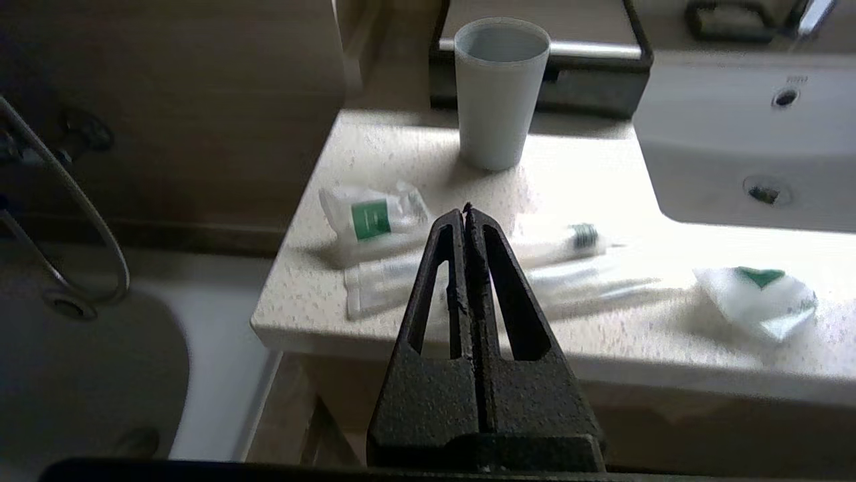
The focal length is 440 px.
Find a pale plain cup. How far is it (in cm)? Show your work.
Location: (500, 42)
Edge pixels: (457, 94), (538, 94)
Size in the image = 538 − 457 = 81 px
Physical size ≈ 6.6 cm
Depth = focal length × physical size ÷ size in the image = 440 × 6.6 ÷ 81 = 35.9 cm
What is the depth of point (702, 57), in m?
0.551
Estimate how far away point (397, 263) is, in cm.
33.6
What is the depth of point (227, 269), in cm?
66.0
